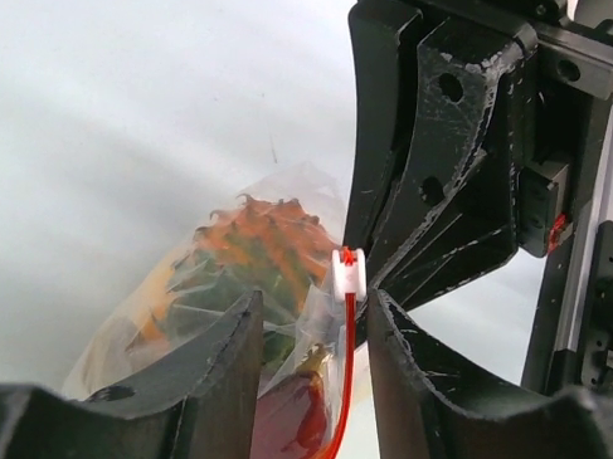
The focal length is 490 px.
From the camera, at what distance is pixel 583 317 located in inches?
19.03

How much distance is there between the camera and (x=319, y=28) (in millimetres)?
539

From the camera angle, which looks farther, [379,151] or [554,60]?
[379,151]

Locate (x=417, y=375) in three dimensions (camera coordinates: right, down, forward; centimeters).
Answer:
(1.9, 2.5, 8.2)

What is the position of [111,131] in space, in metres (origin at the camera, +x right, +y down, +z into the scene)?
(-0.170, -0.086, 0.426)

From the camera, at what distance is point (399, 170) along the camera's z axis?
0.499 ft

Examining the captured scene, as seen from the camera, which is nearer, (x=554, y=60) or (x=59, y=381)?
(x=554, y=60)

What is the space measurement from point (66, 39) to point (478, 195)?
43.3 centimetres

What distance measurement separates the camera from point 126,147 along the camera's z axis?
16.70 inches

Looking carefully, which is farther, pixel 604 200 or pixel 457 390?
pixel 604 200

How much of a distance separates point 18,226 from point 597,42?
392 mm

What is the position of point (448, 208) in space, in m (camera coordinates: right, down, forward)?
(0.046, -0.007, 0.159)

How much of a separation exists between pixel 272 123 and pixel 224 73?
70mm

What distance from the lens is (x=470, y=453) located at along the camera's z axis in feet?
0.159

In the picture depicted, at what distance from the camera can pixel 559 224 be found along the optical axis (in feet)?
0.536

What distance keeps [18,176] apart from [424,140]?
366 millimetres

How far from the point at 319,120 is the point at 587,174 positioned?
1.195ft

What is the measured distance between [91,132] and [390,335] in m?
0.391

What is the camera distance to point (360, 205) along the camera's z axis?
16.1cm

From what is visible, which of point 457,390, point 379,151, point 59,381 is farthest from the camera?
point 59,381

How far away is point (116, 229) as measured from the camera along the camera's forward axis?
0.395 m

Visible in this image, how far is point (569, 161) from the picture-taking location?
0.141m

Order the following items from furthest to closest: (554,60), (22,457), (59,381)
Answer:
1. (59,381)
2. (554,60)
3. (22,457)
